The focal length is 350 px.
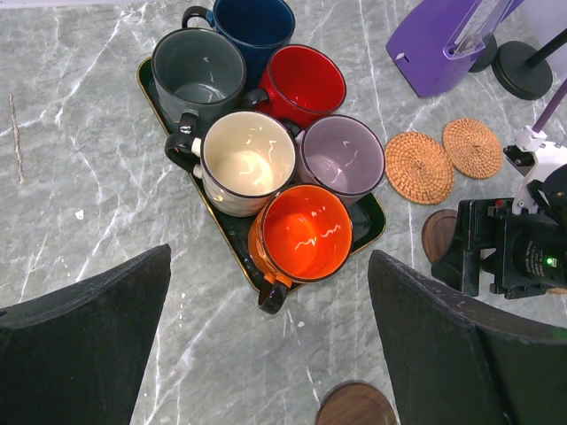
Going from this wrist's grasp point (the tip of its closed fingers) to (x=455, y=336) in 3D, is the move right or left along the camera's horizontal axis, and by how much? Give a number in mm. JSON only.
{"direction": "right", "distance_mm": 42}

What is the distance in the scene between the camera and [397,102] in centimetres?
49.9

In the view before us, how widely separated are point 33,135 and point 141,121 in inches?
4.36

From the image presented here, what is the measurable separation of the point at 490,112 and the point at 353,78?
231mm

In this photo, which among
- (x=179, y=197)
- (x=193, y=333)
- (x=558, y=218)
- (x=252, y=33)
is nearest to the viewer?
(x=558, y=218)

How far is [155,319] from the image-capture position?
0.133 metres

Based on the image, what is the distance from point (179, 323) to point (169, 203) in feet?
0.420

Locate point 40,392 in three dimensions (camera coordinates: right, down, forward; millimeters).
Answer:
(-50, 37, 71)

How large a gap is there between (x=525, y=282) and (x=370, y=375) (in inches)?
7.21

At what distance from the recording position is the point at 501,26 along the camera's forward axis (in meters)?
0.612

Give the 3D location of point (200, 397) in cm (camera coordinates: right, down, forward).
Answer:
(-7.8, 17.5, 33.1)

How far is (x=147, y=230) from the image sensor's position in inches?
14.39

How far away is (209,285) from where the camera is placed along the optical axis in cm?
36.4

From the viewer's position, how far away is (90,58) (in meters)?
0.409

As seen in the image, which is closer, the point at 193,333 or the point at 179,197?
the point at 193,333

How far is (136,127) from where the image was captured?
0.397 m

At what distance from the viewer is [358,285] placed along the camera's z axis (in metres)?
0.402

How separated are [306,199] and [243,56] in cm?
16.4

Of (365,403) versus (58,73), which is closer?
(365,403)

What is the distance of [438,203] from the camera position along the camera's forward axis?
0.458m

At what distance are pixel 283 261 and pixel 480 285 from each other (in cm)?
26.4

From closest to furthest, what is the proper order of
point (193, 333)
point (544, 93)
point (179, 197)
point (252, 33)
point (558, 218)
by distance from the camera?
point (558, 218) → point (193, 333) → point (179, 197) → point (252, 33) → point (544, 93)

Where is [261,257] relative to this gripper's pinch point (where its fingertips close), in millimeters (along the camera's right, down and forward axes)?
(-13, 21, 169)

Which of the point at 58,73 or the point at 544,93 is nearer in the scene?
the point at 58,73

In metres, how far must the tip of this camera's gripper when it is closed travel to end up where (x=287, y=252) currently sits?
0.233

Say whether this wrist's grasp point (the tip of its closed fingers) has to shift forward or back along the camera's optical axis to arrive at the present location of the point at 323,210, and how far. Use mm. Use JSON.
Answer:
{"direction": "forward", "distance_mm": 199}

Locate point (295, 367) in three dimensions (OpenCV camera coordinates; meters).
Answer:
(0.014, 0.159, 0.359)
